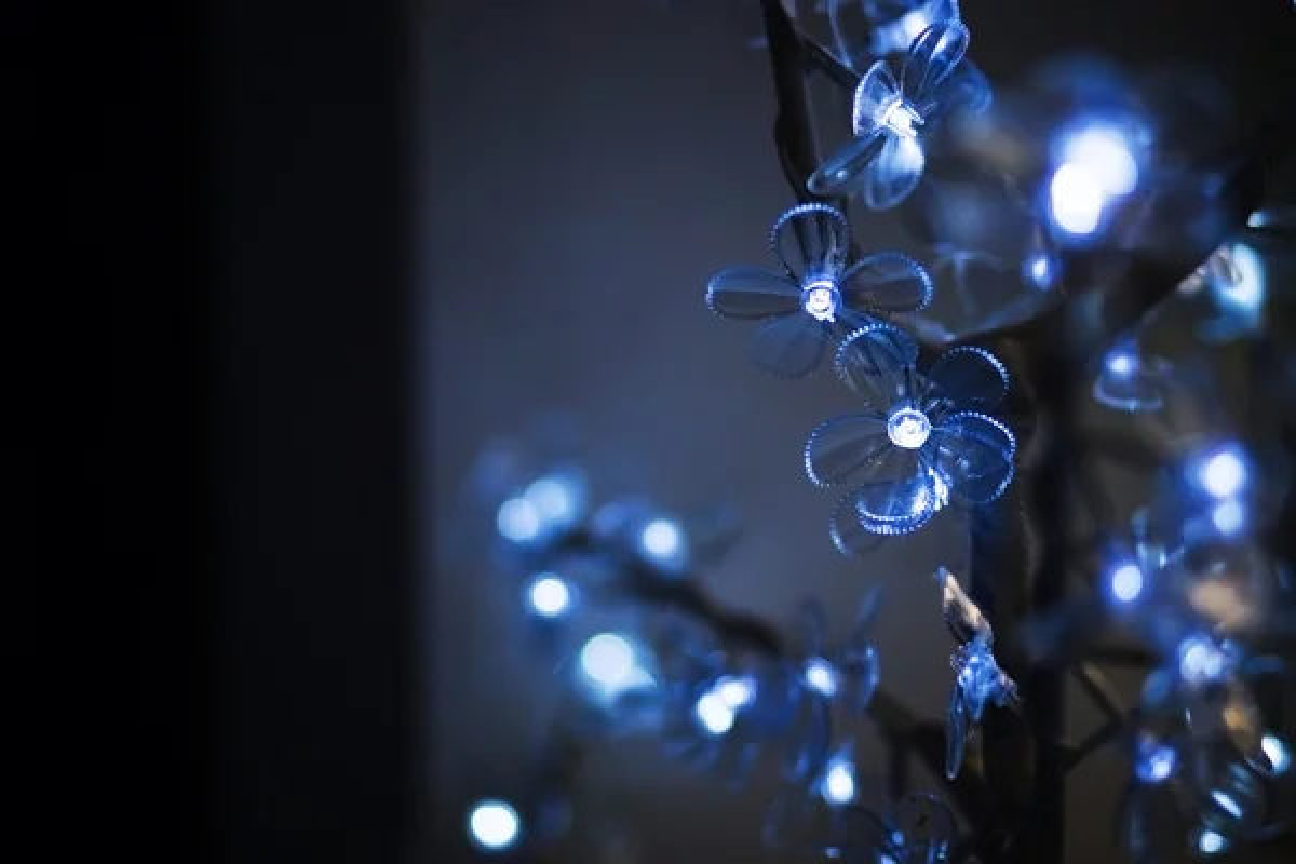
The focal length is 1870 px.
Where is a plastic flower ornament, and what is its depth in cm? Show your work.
Pixel: (910, 437)
Edge pixels: (834, 543), (975, 348)
Size in the image = √((975 − 834)² + (543 − 348)²) = 241 px
Real size ≈ 4.2 cm
Distance from the camera = focal length × real size ÷ size in the image = 1870 × 4.2 ÷ 241 = 32.6 cm
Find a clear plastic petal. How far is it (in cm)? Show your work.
Pixel: (975, 459)
Edge pixels: (964, 413), (986, 502)
Size in the image = √((986 − 964)² + (502 − 413)²) = 92 px
Real size ≈ 1.6 cm
Distance from the camera = focal length × real size ÷ size in the image = 1870 × 1.6 ÷ 92 = 32.5 cm
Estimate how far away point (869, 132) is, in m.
0.334
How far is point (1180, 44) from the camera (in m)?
0.424
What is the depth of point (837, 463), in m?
0.338
